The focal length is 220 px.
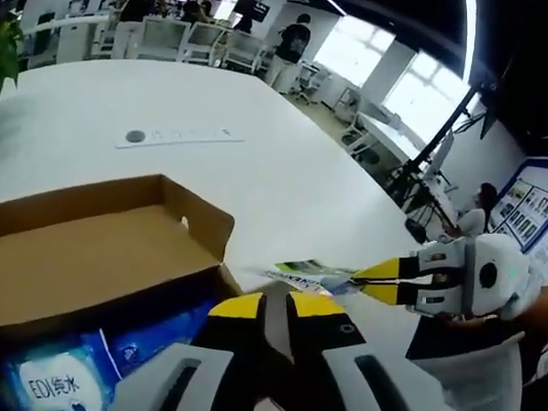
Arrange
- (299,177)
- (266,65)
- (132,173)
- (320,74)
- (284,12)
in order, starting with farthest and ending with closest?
1. (284,12)
2. (320,74)
3. (266,65)
4. (299,177)
5. (132,173)

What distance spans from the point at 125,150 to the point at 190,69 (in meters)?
0.606

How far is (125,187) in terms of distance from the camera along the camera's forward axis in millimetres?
215

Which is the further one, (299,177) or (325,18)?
(325,18)

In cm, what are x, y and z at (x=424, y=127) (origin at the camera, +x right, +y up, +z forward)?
(320.1, 162.8, 356.7)

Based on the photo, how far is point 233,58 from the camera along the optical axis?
2.619 meters

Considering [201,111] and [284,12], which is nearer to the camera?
[201,111]

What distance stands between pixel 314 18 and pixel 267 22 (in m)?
1.374

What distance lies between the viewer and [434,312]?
5.82 inches

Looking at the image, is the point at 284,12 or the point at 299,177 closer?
the point at 299,177

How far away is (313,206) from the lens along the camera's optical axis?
0.434 meters

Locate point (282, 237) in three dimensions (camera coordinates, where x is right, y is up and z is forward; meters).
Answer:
(0.013, -0.050, 0.339)

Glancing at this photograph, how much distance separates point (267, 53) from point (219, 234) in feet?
12.226

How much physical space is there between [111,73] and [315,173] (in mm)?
717

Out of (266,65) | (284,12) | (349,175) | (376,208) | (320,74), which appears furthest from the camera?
(284,12)

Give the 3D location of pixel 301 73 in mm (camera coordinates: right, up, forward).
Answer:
(581, 2805, 3970)

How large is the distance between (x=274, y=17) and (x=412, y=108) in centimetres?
467.6

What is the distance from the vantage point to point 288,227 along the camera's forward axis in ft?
1.187

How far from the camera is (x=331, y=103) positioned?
4.666 meters

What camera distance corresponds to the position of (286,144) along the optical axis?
1.879 feet

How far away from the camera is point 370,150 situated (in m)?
2.275

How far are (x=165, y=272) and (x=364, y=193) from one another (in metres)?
0.575

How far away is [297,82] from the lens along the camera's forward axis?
405.8 centimetres
